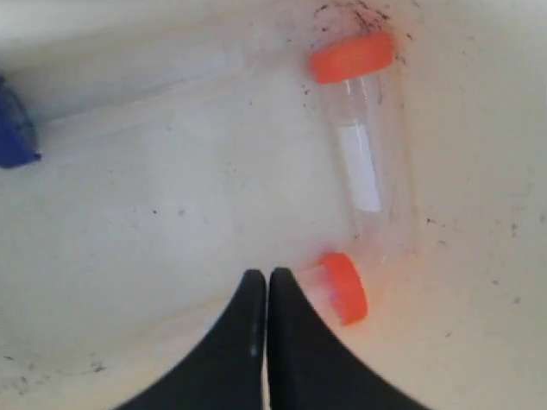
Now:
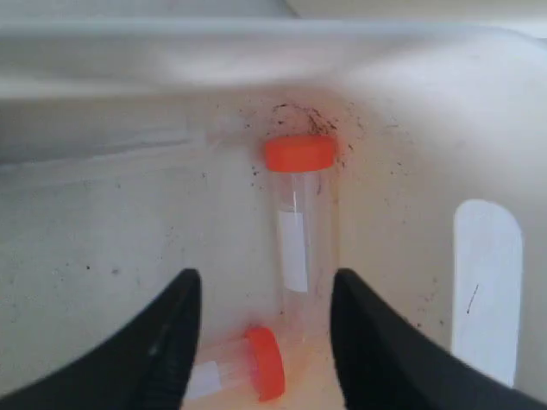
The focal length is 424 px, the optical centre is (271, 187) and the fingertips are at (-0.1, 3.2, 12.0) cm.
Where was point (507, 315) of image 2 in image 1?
out of view
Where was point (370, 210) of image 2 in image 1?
[442, 107]
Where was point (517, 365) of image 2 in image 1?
out of view
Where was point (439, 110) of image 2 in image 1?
out of view
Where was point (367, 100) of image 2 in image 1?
out of view
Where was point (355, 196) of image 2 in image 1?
[422, 95]
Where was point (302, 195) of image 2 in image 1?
[362, 108]
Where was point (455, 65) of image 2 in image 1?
out of view
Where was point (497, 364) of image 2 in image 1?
out of view
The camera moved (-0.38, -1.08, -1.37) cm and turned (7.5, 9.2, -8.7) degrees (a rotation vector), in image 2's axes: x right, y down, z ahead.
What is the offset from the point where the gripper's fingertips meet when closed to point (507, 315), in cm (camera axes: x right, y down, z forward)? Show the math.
In image 1: out of view, so can't triangulate
Depth ≈ 13.8 cm
Right of the camera = (x − centre x) × depth / focal length = (507 − 271) × 13.8 / 424 = 7.7 cm
Down from the camera = (y − centre y) × depth / focal length = (315 − 187) × 13.8 / 424 = 4.2 cm
Offset = (right, down, depth) − fingertips = (7.7, 4.2, 13.8) − (-0.1, 3.2, 12.0) = (7.8, 1.0, 1.8) cm
Between the fingers? no
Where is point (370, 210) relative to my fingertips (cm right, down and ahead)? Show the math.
In image 1: (442, 107)
Lens distortion: small
Corrected for the turn = (442, 107) rotated by (-7.5, -9.2, 8.7) degrees = (371, 186)
Shift in y = 186 − 210 = -24 px
Pixels from centre = 186 − 187 = -1 px
Depth = (focal length × move down − pixels from centre × move ahead) / shift = (424 × (-1.08) − (-1) × (-1.37)) / (-24) = (-457.92 − 1.37) / (-24) = -459.29 / (-24) = 19.1 cm
Right of the camera = (x − centre x) × depth / focal length = (370 − 271) × 19.1 / 424 = 4.5 cm
Down from the camera = (y − centre y) × depth / focal length = (210 − 187) × 19.1 / 424 = 1.0 cm
Offset = (right, down, depth) − fingertips = (4.5, 1.0, 19.1) − (-0.1, 3.2, 12.0) = (4.6, -2.2, 7.1) cm
Between the fingers? no
